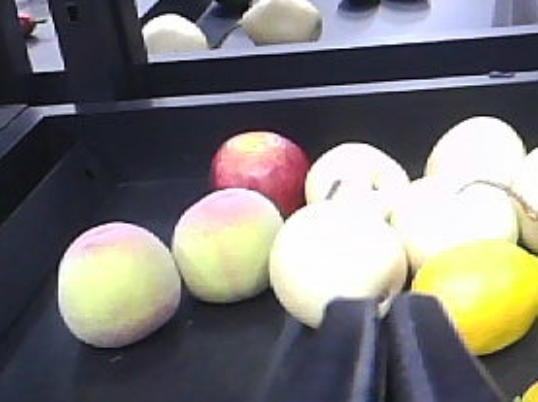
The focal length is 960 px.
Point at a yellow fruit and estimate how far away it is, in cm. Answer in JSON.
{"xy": [490, 284], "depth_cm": 55.0}
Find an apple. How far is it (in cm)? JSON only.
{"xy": [261, 162], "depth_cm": 71.0}
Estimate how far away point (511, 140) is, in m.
0.698
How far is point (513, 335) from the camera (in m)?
0.560
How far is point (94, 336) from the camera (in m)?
0.603
